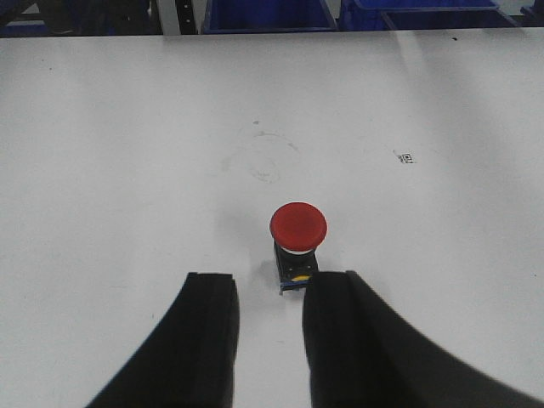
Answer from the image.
Does the red button fit in 2 cm of space side to side? Answer yes or no. -> No
Where along the depth axis is the red button, counting from the camera? -> Approx. 28.2 cm
